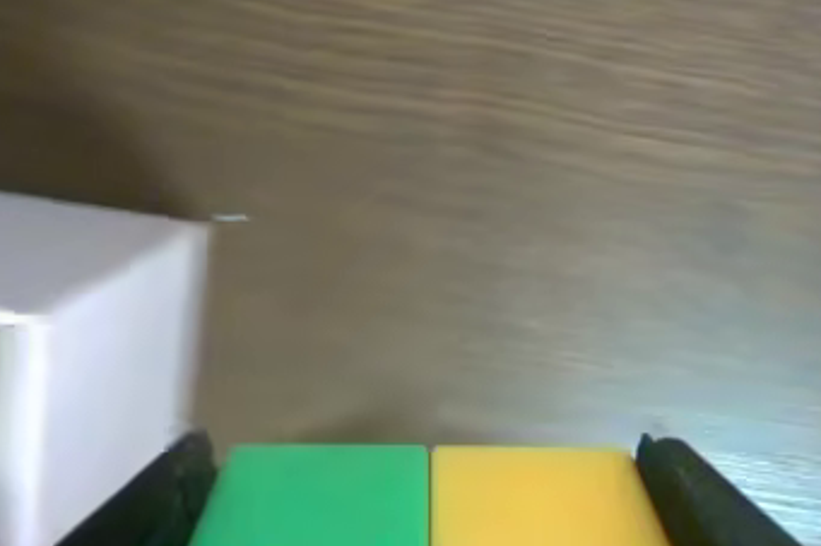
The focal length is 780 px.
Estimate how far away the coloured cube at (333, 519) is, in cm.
7.7
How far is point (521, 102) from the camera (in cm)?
24.2
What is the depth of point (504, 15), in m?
0.239
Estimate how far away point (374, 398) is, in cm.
25.7
